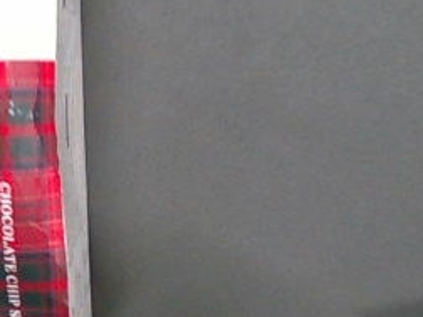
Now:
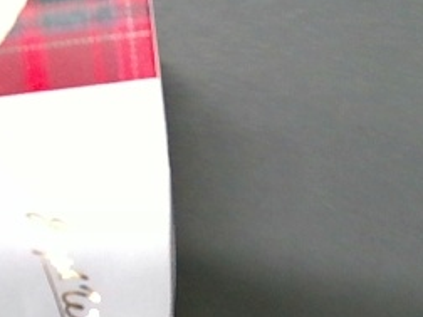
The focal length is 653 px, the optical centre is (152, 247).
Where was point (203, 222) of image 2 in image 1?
out of view
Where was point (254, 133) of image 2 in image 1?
out of view
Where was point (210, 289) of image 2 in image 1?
[121, 42]
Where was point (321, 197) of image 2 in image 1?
out of view
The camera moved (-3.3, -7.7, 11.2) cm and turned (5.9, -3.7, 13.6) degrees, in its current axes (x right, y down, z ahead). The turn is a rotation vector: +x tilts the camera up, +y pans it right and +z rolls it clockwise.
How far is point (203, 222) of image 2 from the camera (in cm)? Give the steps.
In image 1: out of view, so can't triangulate
Estimated depth ≈ 21.3 cm
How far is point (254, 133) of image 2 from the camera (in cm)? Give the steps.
In image 1: out of view, so can't triangulate
Estimated depth ≈ 20.8 cm
